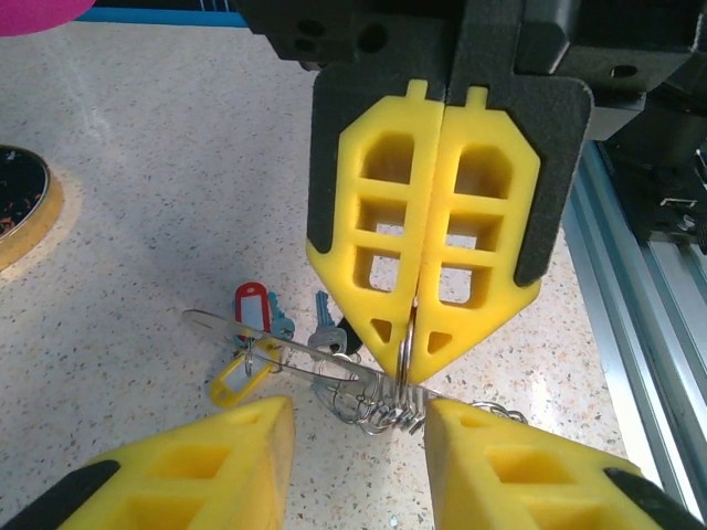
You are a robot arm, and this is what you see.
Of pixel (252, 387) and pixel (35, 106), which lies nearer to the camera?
Pixel (252, 387).
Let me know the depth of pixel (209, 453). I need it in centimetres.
7.3 cm.
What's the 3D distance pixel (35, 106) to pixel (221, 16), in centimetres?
28.2 cm.
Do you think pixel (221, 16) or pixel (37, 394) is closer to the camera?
Pixel (37, 394).
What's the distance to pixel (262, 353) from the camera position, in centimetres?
27.0 cm.
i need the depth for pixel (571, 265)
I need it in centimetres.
31.8 cm.
